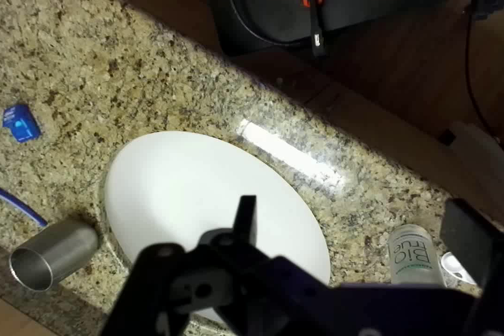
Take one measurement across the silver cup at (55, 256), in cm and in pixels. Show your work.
Actual span: about 8.2 cm
Endpoints: (40, 232), (68, 275)
Span in the image = sqrt((68 - 40)^2 + (275 - 232)^2) = 51 px
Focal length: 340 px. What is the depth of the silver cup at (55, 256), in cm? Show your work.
Depth = focal length * actual span / span in the image = 340 * 8.2 / 51 = 54.7 cm
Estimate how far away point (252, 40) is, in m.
0.487
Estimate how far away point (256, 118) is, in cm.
48.0
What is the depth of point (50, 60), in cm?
52.1
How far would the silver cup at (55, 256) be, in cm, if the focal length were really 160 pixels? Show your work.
Depth = focal length * actual span / span in the image = 160 * 8.2 / 51 = 25.7 cm
